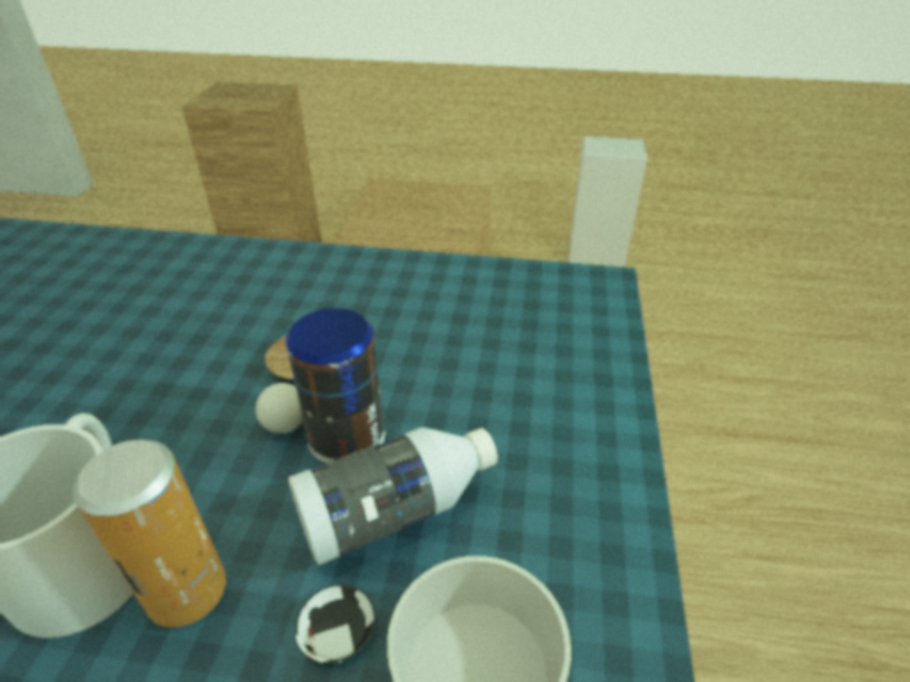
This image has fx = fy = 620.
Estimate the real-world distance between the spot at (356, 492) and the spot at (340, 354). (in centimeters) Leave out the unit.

9.8

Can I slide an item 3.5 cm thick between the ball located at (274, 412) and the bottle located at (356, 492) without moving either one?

Yes

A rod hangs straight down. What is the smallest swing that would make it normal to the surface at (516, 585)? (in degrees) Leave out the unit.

84

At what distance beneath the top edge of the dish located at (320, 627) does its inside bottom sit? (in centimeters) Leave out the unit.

0.7

